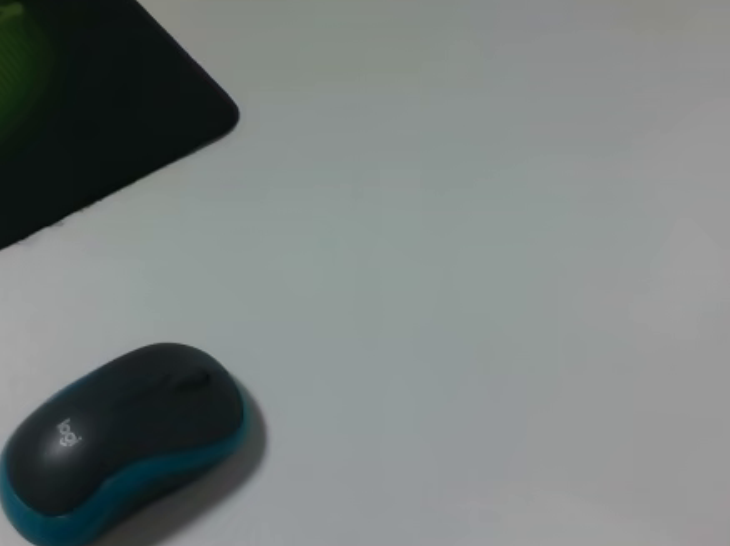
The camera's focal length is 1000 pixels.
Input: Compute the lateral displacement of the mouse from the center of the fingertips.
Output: Left 0.062 m.
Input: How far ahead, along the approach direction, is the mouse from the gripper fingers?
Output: About 0.227 m.
